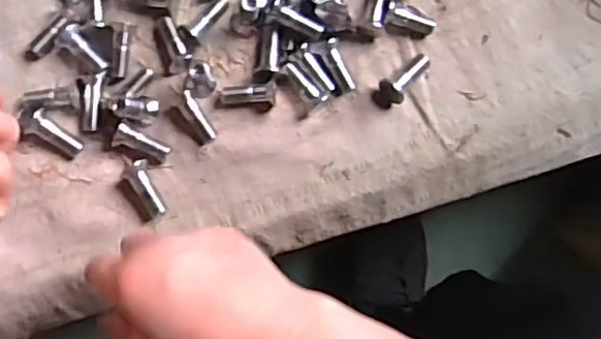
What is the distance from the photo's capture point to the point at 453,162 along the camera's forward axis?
45.1 cm

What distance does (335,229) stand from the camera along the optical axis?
1.502ft

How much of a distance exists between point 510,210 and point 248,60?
0.40m

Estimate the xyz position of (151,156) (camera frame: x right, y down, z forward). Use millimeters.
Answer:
(-94, -9, 420)

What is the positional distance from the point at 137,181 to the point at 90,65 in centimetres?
8.1

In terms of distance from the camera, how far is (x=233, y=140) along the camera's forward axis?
42.6 centimetres

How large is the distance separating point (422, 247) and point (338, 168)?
0.32 meters

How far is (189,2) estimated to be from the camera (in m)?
0.43

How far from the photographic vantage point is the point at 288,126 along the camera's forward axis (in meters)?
0.43

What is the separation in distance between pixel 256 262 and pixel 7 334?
7.33 inches

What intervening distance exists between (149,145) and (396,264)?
32.3 cm

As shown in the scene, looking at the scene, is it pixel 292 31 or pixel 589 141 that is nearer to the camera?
pixel 292 31

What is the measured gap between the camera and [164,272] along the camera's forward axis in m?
0.31

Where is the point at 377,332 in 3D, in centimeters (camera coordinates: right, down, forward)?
(3.4, 7.3, 31.0)

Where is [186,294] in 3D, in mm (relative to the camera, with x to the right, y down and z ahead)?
(-52, 56, 307)

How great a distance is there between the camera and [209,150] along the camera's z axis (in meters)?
0.42

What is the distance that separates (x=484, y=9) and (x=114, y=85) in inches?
9.96

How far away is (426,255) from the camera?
74.5 cm

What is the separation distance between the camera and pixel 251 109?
434 mm
